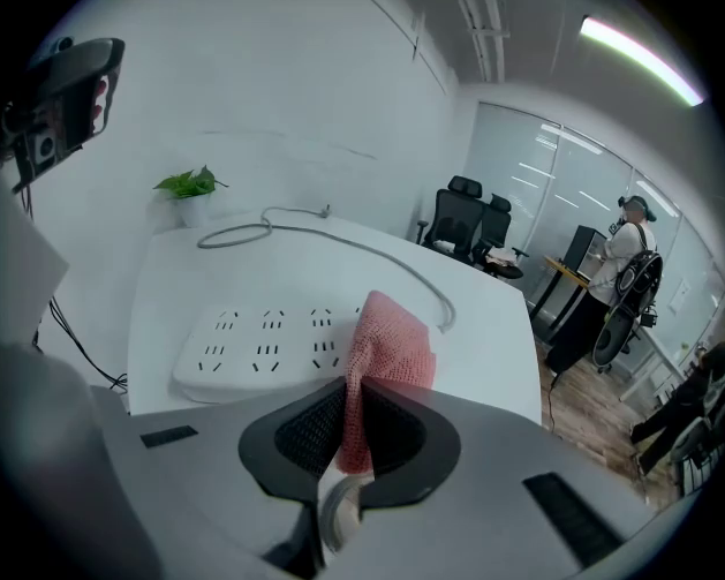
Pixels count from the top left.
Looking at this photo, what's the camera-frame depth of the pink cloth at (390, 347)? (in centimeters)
11.4 cm
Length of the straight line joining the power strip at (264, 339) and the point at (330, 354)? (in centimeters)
5.4 cm
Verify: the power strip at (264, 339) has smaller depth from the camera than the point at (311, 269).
yes
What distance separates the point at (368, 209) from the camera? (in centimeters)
122.2 cm
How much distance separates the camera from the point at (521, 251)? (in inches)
66.5 in
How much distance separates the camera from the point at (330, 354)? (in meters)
0.125 m
